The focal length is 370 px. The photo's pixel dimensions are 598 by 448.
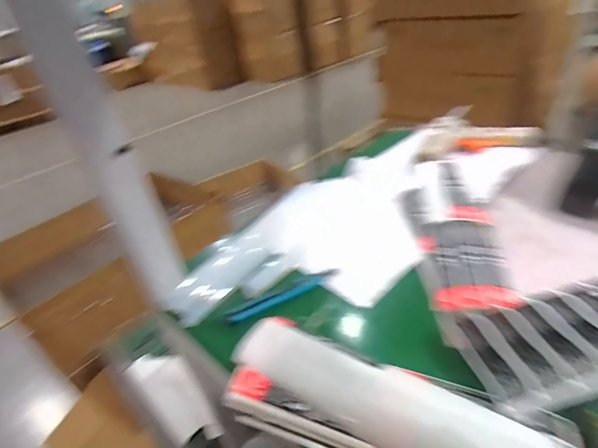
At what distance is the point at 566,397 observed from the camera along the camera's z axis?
267mm

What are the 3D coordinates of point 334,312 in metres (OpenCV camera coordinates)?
(0.037, 0.093, 0.385)

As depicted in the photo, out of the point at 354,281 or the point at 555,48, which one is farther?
the point at 555,48

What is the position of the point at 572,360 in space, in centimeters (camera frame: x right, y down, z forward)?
(21.1, 10.5, 28.3)

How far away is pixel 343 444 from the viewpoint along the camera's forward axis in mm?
279

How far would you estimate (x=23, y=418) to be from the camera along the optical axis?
125.6cm

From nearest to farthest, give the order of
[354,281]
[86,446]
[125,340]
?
[354,281]
[86,446]
[125,340]

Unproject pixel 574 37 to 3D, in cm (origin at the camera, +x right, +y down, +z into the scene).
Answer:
(122.4, -83.0, 162.8)

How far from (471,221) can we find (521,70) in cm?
173.2

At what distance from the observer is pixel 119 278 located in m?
1.156

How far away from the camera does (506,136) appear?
2.007 feet

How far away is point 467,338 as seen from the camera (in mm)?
321

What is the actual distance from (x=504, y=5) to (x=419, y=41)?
0.389 metres

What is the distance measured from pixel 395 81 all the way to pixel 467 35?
41.8 cm

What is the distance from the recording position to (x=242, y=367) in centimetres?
33.7

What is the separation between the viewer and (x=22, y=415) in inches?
49.66

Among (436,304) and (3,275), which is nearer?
(436,304)

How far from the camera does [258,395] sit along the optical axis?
1.034 ft

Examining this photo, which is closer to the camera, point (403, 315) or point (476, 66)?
point (403, 315)

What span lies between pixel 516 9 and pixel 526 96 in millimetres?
410

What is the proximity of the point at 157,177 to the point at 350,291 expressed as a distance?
109.3 cm

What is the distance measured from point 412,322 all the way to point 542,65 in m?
1.903

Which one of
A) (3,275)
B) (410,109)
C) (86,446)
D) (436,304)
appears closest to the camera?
(436,304)
